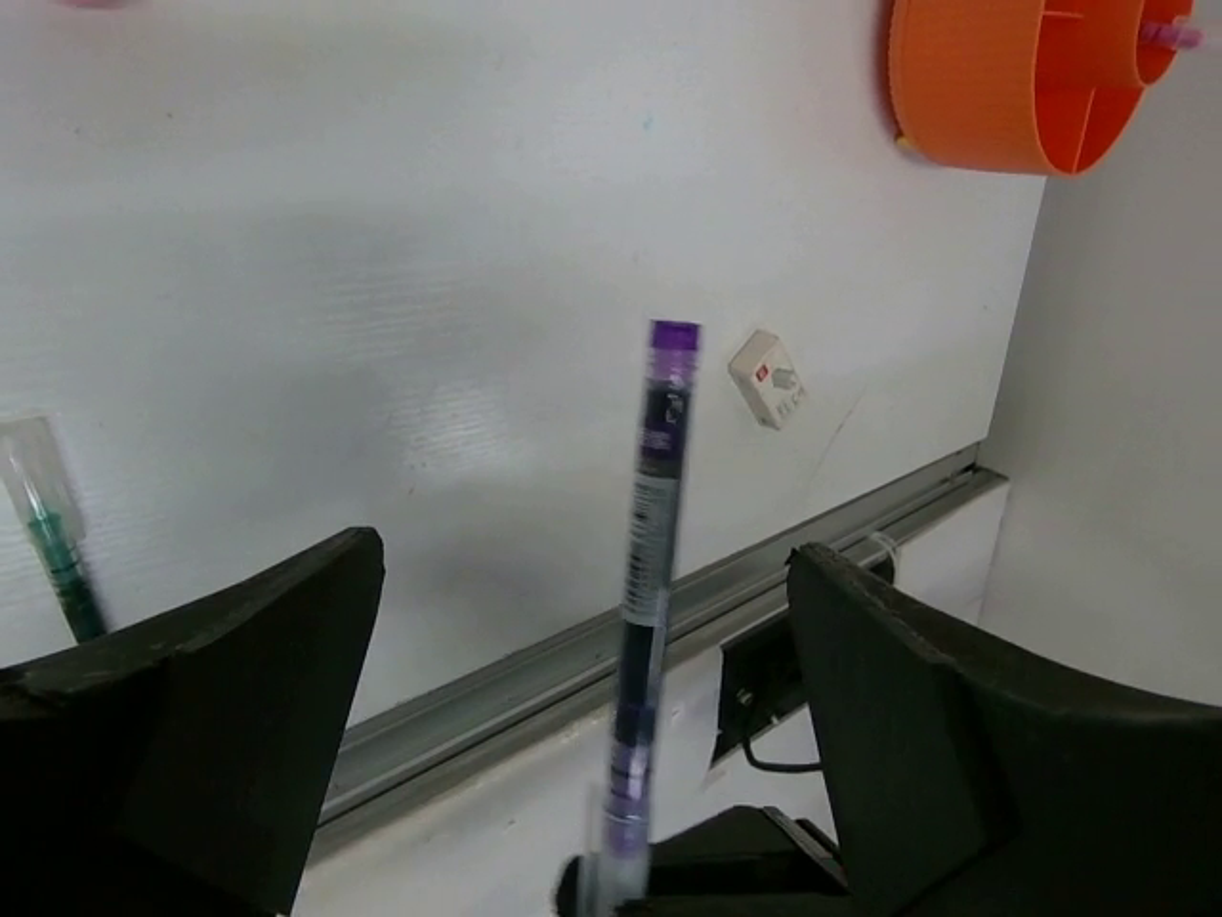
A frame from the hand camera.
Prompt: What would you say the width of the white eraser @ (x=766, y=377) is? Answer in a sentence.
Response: That'd be about 35 mm.

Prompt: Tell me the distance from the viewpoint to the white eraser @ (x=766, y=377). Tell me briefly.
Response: Approximately 427 mm.

